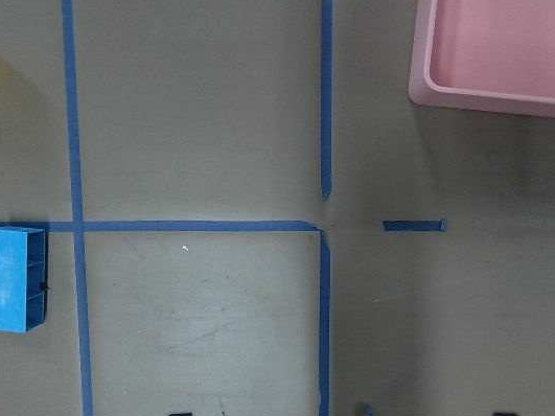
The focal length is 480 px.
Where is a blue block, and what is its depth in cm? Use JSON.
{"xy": [9, 279], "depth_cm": 44.6}
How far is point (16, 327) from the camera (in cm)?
45.1
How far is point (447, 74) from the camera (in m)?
0.452
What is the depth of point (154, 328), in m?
0.484
